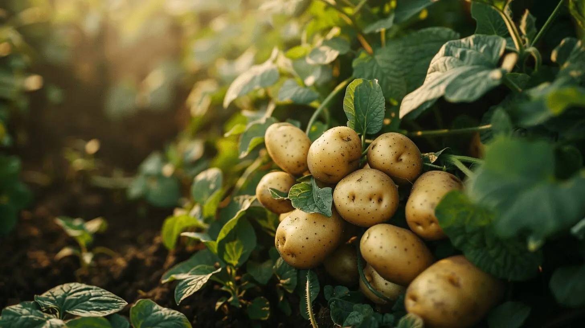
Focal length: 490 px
How wide do my fingers need to spread to hold the green leaf at (402, 61)?
=> Around 5.8 cm
how long the green leaf at (402, 61) is?
=> Around 11.7 cm
Before I do anything, I need to know how wide the potato at (395, 253) is.
=> Around 4.8 cm
Looking at this picture, how long is the potato plant leaf at (459, 73)?
=> Around 11.1 cm
